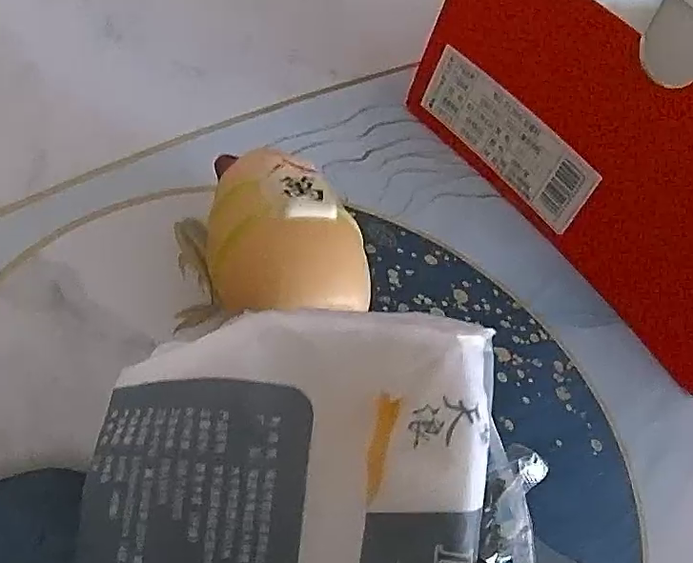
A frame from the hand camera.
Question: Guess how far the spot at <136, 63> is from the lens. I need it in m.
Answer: 0.304

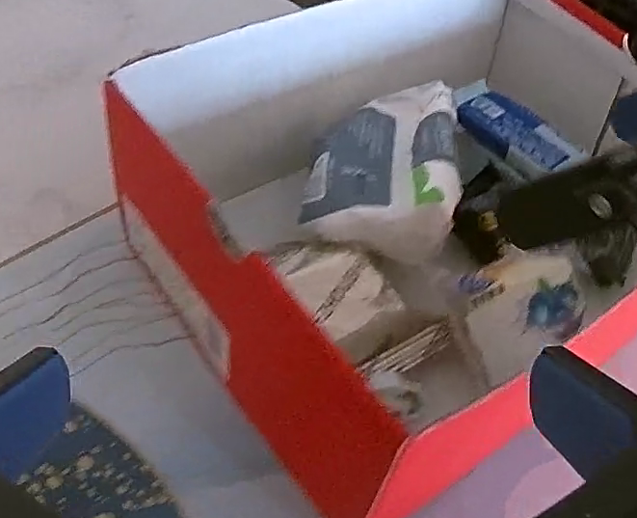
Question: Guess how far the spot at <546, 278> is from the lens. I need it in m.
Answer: 0.323

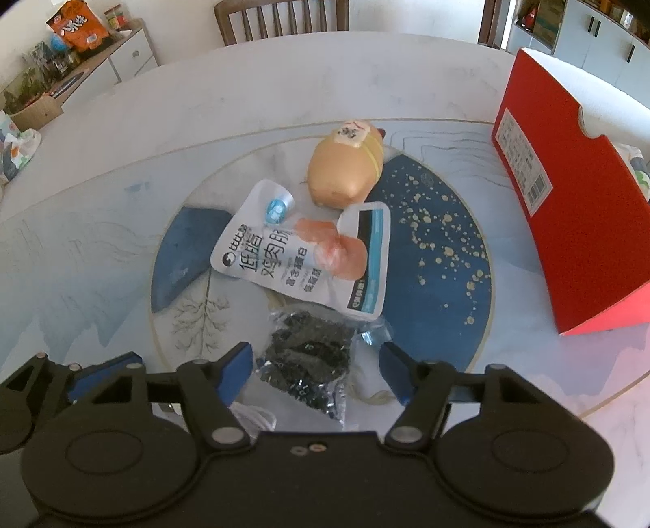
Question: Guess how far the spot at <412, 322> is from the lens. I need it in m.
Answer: 0.170

